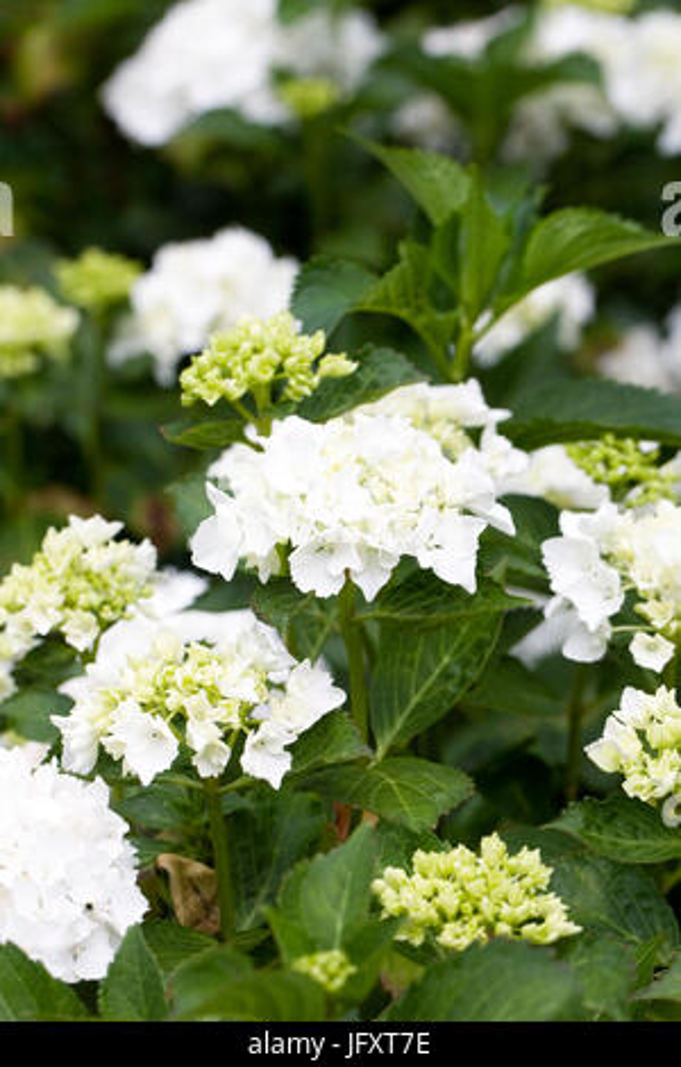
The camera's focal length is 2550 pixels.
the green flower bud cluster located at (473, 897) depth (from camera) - 1.2 m
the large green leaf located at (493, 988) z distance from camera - 1.1 m
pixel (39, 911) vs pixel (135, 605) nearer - pixel (39, 911)
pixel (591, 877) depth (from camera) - 1.3 m
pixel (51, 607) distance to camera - 1.3 m
